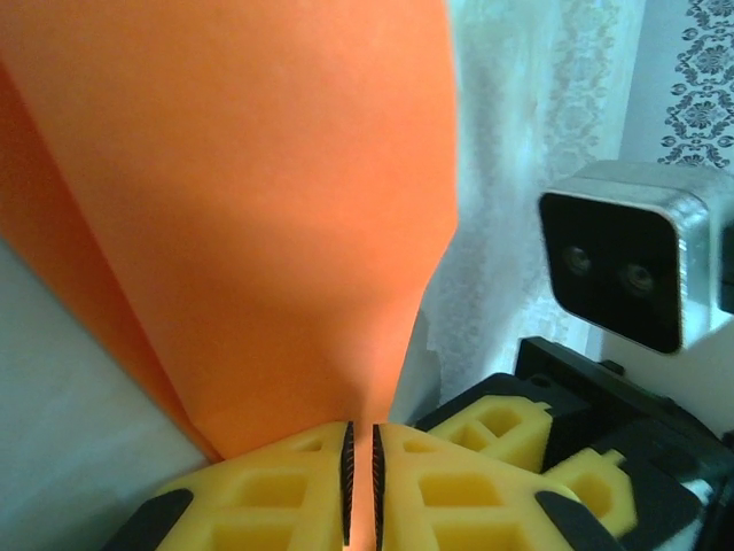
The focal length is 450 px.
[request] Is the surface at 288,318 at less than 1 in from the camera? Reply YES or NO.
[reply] NO
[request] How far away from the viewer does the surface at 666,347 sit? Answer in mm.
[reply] 115
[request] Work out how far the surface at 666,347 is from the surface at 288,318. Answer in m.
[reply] 0.101
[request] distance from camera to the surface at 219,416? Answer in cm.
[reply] 7.1
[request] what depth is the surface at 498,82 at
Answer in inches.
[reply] 6.1
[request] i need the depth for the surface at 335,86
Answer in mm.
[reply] 65
